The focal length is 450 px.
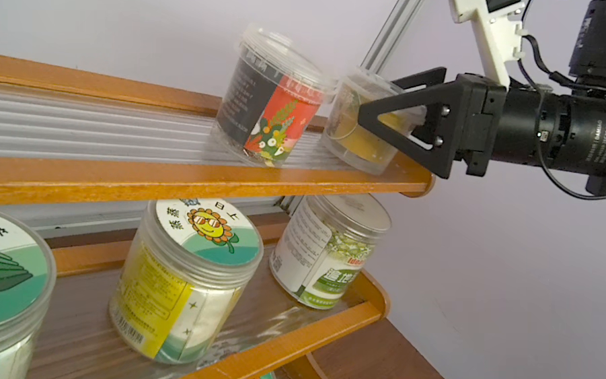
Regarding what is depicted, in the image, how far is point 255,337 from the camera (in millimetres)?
368

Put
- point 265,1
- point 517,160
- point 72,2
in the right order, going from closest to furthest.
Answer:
point 517,160 < point 72,2 < point 265,1

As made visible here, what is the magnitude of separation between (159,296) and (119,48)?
352mm

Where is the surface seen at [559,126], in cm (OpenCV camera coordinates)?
(18.9, -4.4, 35.3)

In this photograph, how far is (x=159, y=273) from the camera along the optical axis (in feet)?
0.905

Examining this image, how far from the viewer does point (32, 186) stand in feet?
0.520

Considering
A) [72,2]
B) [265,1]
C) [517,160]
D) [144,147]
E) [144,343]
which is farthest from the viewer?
[265,1]

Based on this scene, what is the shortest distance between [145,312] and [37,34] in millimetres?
328

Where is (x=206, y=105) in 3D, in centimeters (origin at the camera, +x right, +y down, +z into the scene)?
(-6.7, -5.3, 30.4)

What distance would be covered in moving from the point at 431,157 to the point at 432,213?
47.9cm

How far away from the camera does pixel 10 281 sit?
0.188 m

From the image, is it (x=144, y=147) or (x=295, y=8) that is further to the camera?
(x=295, y=8)

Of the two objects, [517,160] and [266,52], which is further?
[517,160]

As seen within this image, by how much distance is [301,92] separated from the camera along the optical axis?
10.25 inches

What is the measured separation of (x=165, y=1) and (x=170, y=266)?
36.7 cm

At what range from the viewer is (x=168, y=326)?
289mm

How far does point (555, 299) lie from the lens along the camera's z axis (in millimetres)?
712

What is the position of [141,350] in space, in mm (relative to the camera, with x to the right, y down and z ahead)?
(-109, 100, 296)

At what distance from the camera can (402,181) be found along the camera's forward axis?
1.297 feet

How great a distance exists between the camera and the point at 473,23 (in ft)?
1.157

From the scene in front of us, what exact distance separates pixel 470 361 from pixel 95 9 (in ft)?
2.423

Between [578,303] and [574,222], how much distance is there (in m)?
0.110
